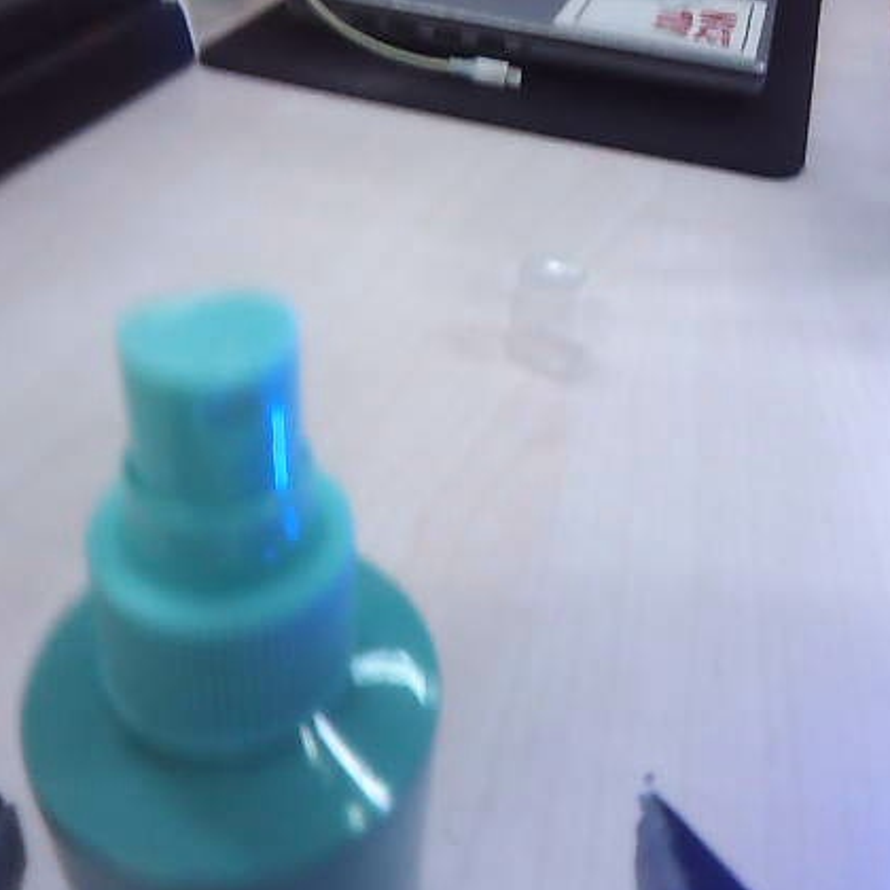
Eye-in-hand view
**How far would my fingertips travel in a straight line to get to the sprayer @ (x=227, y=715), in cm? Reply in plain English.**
1.7 cm from the fingertips.

